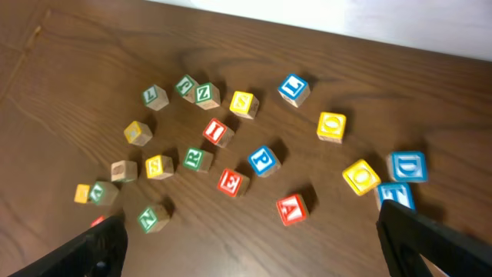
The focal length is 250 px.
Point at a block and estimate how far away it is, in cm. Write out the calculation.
Pixel: (361, 177)
Endpoints: (351, 186), (371, 169)
Size in pixels = √((371 − 351)² + (186 − 169)²) = 26 px
Actual size ≈ 3.0 cm
Depth = focal length × actual size / size in pixels = 250 × 3.0 / 26 = 28.8 cm
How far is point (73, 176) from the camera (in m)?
0.50
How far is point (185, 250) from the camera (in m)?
0.37
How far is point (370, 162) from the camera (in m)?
0.31
